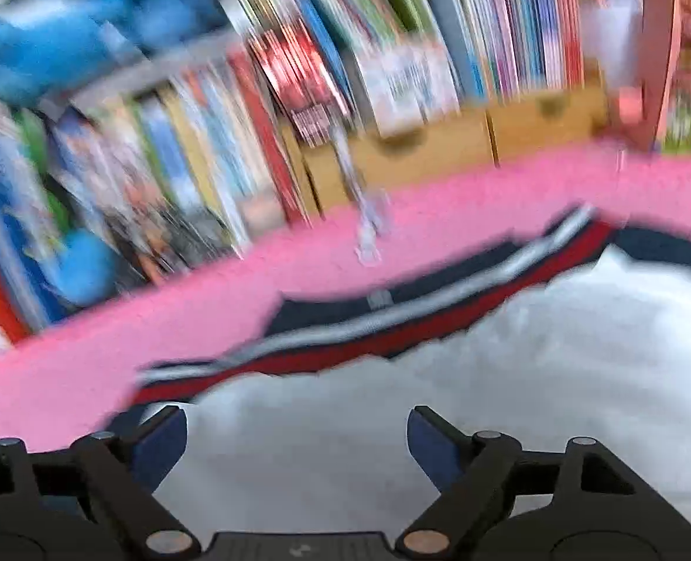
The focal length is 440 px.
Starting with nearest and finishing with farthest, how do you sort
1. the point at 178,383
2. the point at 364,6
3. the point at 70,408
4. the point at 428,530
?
the point at 428,530 → the point at 178,383 → the point at 70,408 → the point at 364,6

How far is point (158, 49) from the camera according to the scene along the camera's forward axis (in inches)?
16.38

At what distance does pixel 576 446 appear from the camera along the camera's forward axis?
0.089 metres

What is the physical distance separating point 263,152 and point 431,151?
0.195 metres

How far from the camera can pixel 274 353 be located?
0.813 feet

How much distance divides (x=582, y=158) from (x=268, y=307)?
1.417ft

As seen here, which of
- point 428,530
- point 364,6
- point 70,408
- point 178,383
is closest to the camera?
point 428,530

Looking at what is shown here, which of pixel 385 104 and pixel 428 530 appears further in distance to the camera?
pixel 385 104

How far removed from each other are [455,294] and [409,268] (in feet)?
0.330

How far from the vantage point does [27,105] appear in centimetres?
36.8

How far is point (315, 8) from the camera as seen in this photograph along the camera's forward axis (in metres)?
0.473

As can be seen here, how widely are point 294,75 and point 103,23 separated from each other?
23.2 centimetres

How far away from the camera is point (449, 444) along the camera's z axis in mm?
108

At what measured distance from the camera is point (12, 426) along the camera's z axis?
0.283 m

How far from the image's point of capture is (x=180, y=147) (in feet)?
1.541

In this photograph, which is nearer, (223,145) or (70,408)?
(70,408)

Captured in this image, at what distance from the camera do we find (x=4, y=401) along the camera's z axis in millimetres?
320

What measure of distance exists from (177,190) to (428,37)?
37.4 cm

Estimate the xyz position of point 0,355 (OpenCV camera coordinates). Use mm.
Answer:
(-410, 84, 402)

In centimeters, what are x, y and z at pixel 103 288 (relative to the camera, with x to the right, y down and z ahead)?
(-25.9, 0.5, 42.4)

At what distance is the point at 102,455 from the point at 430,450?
8.7 centimetres

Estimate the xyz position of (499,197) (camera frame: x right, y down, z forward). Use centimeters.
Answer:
(16.5, -8.9, 44.4)

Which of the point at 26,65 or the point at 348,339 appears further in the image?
the point at 26,65
